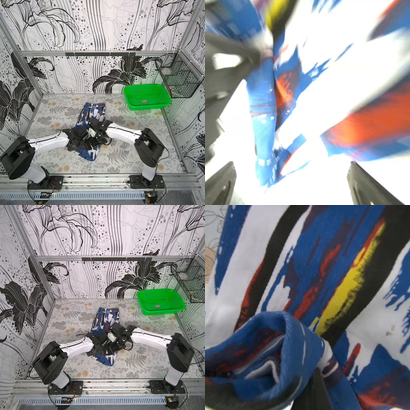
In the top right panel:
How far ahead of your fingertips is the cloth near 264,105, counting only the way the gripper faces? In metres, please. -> 0.065
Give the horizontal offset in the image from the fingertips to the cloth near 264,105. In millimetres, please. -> left 35
